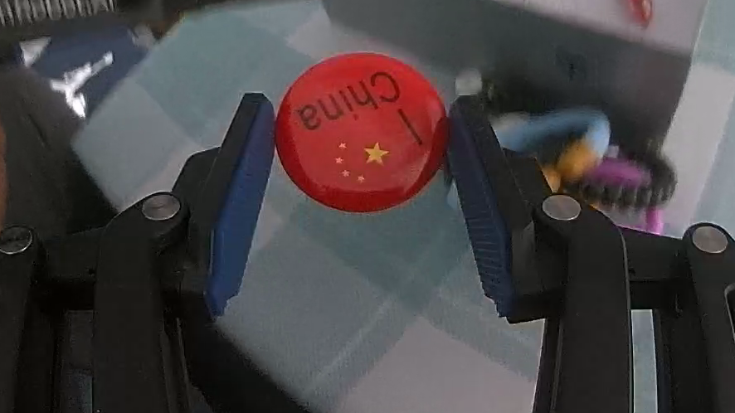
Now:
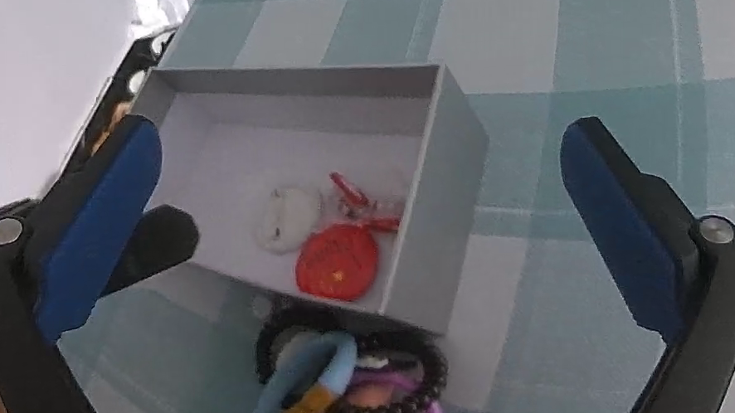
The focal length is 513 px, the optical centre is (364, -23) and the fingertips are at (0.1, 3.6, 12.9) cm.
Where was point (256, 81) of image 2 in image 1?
out of view
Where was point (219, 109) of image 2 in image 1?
out of view
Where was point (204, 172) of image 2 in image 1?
out of view
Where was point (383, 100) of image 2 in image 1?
out of view
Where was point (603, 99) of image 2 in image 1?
out of view
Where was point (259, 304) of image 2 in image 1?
[467, 85]
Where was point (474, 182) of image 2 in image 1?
[699, 17]
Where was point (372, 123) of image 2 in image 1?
out of view
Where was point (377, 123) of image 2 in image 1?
out of view
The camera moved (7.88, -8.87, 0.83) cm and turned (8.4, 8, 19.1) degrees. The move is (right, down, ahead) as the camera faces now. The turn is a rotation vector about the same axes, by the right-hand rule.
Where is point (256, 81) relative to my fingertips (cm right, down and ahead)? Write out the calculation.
In image 1: out of view, so can't triangulate
Estimated depth ≈ 24.6 cm
Right of the camera ≈ -5.3 cm
Down from the camera ≈ 5.2 cm
From the fingertips = (right, down, depth) - fingertips = (-5.3, 5.2, 24.6) - (0.1, 3.6, 12.9) = (-5.4, 1.6, 11.7) cm
Between the fingers? no
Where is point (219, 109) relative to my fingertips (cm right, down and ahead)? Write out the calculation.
In image 1: out of view, so can't triangulate
Estimated depth ≈ 28.8 cm
Right of the camera ≈ -8.6 cm
Down from the camera ≈ 7.8 cm
From the fingertips = (right, down, depth) - fingertips = (-8.6, 7.8, 28.8) - (0.1, 3.6, 12.9) = (-8.7, 4.2, 15.9) cm
Between the fingers? no
